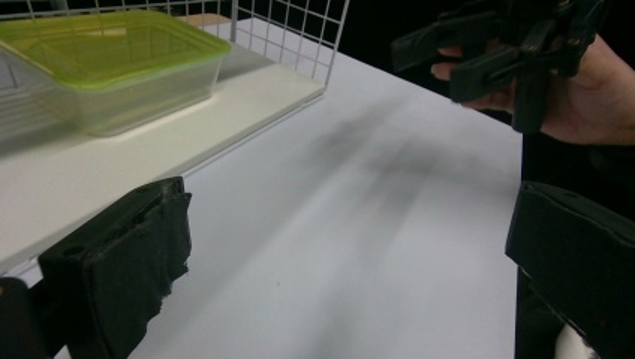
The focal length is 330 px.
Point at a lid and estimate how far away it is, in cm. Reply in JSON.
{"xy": [98, 50], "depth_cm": 29.7}
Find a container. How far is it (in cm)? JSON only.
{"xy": [146, 71], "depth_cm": 22.9}
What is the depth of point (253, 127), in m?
0.306
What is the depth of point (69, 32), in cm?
27.2
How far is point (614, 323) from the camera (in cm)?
6.5
